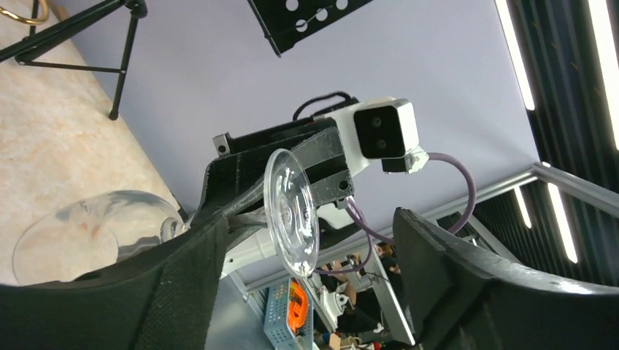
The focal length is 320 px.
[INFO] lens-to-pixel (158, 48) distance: 80 cm
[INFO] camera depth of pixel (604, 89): 197 cm
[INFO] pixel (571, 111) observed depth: 233 cm
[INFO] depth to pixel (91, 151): 65 cm
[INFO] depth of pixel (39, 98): 59 cm
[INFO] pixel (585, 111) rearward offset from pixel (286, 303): 119 cm
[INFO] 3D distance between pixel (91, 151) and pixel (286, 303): 70 cm
